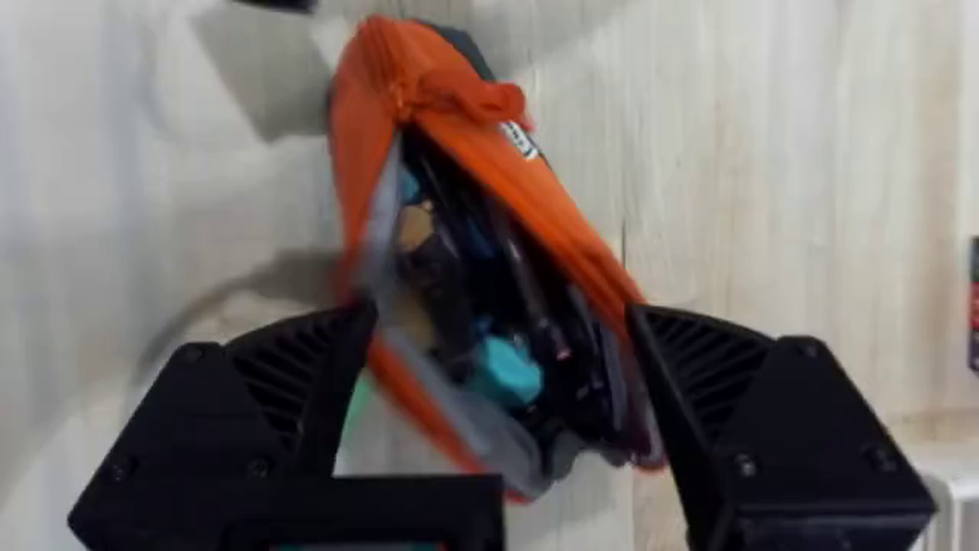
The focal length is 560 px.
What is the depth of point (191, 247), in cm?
26.7
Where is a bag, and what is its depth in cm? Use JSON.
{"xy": [508, 372], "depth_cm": 27.0}
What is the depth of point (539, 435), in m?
0.266
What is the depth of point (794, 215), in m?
0.333
